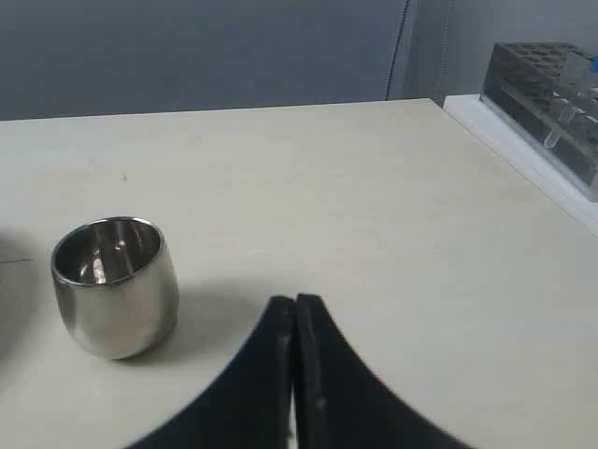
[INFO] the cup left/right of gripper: left
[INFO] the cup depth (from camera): 27.1 cm
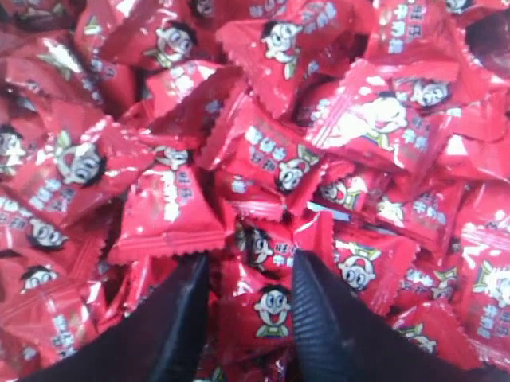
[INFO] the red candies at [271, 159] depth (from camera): 11.6 cm
